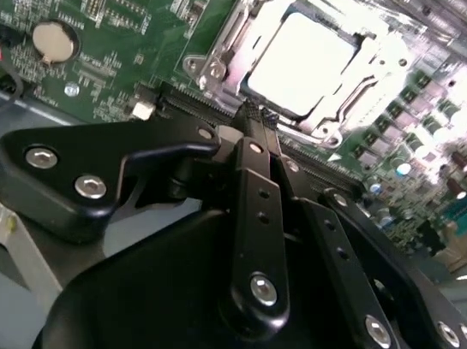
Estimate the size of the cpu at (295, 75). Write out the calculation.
Physical size ~ 4.5 cm
Opposite edges: (277, 104), (327, 28)
Size in the image = sqrt((327 - 277)**2 + (104 - 28)**2) = 91 px
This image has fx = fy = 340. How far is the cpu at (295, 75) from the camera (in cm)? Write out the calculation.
Distance from the camera = focal length * physical size / size in the image = 340 * 4.5 / 91 = 16.8 cm
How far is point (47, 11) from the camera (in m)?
0.166
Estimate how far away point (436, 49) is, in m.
0.170
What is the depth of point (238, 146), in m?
0.117
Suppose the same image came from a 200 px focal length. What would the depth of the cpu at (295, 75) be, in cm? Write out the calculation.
Distance from the camera = focal length * physical size / size in the image = 200 * 4.5 / 91 = 9.9 cm
